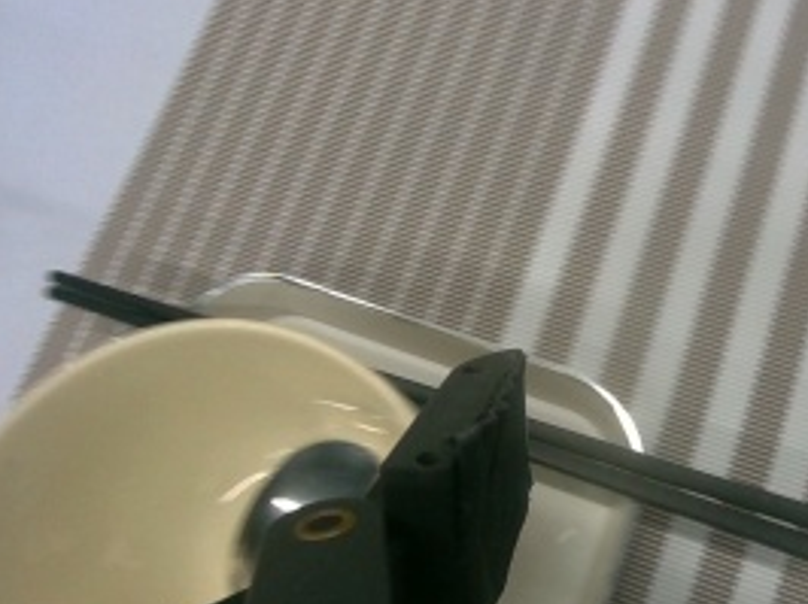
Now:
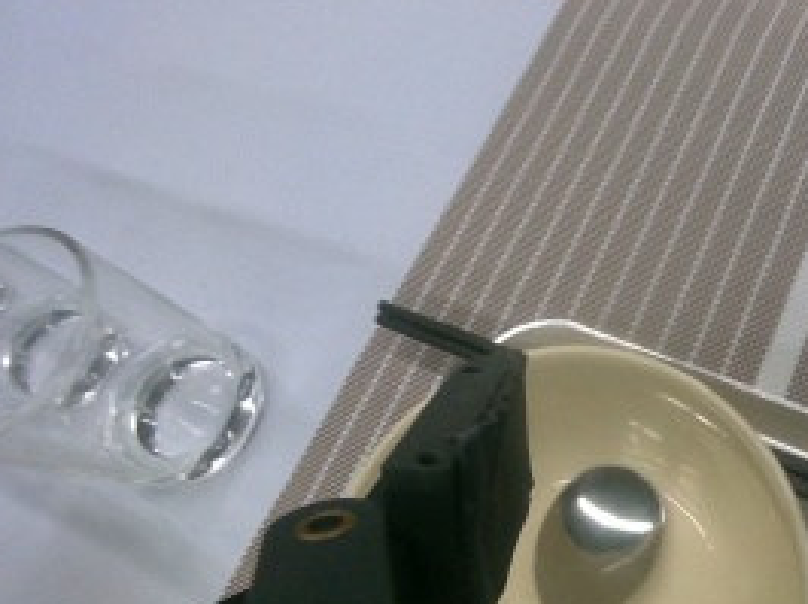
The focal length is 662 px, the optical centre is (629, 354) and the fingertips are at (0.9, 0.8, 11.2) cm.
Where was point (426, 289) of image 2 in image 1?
[124, 250]
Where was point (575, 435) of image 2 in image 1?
[293, 409]
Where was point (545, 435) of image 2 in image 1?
[260, 411]
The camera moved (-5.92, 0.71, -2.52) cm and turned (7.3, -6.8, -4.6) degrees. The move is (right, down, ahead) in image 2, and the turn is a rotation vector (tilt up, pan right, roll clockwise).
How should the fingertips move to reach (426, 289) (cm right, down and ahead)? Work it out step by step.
Same point in image 1: (124, 250)
Lens distortion: small
Corrected for the turn = (124, 250) rotated by (-7.3, 6.8, 4.6) degrees = (250, 306)
Disparity in x = 250 − 426 = -176 px
Pixels from centre = 250 − 629 = -379 px
Depth = (focal length × move right − pixels from centre × move ahead) ÷ disparity = (662 × (-5.92) − (-379) × (-2.52)) ÷ (-176) = (-3919.04 − 955.08) ÷ (-176) = -4874.12 ÷ (-176) = 27.7 cm
Right of the camera = (x − centre x) × depth ÷ focal length = (426 − 629) × 27.7 ÷ 662 = -8.5 cm
Down from the camera = (y − centre y) × depth ÷ focal length = (289 − 354) × 27.7 ÷ 662 = -2.7 cm
Offset = (right, down, depth) − fingertips = (-8.5, -2.7, 27.7) − (0.9, 0.8, 11.2) = (-9.4, -3.5, 16.5) cm
Between the fingers? no
